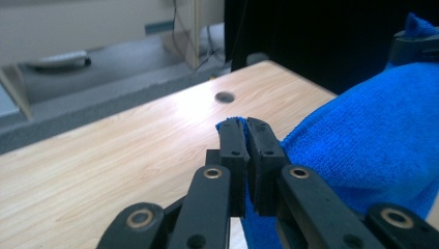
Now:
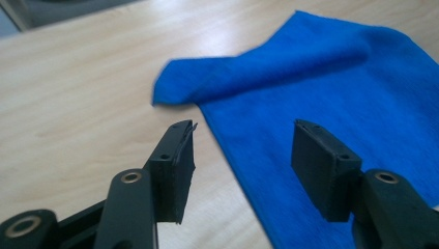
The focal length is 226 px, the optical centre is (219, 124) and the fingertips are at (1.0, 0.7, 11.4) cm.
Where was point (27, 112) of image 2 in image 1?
[48, 203]
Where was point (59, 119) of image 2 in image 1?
[70, 208]
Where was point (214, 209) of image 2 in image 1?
out of view
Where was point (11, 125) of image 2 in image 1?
[38, 213]
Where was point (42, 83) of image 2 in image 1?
[58, 180]
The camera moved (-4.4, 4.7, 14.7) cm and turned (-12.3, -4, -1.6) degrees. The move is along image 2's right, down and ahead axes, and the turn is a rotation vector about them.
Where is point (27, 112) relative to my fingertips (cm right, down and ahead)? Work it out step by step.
In image 1: (48, 203)
Lens distortion: small
With the camera's turn undone = (48, 203) rotated by (12.3, 4, 1.6) degrees = (77, 145)
Shift in x = 77 - 27 = 50 px
Pixels from centre = 77 - 219 = -142 px
Depth = (focal length * move right - pixels from centre * move ahead) / shift = (226 * (-4.4) - (-142) * 14.7) / 50 = (-994.4 - (-2087.4)) / 50 = 1093 / 50 = 21.9 cm
Right of the camera ≈ -18.9 cm
Down from the camera ≈ -1.2 cm
Offset = (right, down, depth) - fingertips = (-18.9, -1.2, 21.9) - (1.0, 0.7, 11.4) = (-19.9, -1.9, 10.5) cm
Between the fingers? no
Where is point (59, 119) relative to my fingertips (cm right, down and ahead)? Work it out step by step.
In image 1: (70, 208)
Lens distortion: small
With the camera's turn undone = (70, 208) rotated by (12.3, 4, 1.6) degrees = (97, 150)
Shift in x = 97 - 59 = 38 px
Pixels from centre = 97 - 219 = -122 px
Depth = (focal length * move right - pixels from centre * move ahead) / shift = (226 * (-4.4) - (-122) * 14.7) / 38 = (-994.4 - (-1793.4)) / 38 = 799 / 38 = 21.0 cm
Right of the camera ≈ -15.1 cm
Down from the camera ≈ -0.4 cm
Offset = (right, down, depth) - fingertips = (-15.1, -0.4, 21.0) - (1.0, 0.7, 11.4) = (-16.1, -1.1, 9.6) cm
Between the fingers? no
